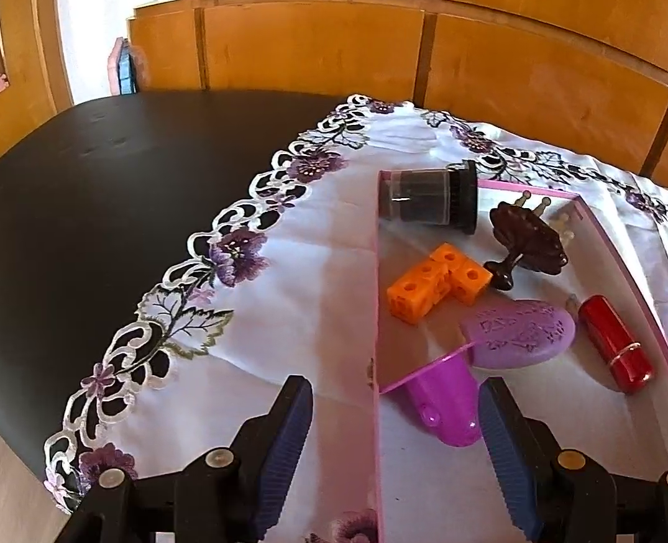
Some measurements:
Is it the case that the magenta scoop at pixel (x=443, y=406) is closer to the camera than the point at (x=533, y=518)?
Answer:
No.
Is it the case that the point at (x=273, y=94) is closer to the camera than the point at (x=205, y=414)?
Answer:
No.
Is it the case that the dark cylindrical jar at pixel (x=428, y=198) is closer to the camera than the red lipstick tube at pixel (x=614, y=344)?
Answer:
No.
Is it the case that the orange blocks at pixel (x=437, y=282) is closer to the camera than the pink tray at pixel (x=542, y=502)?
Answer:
No.
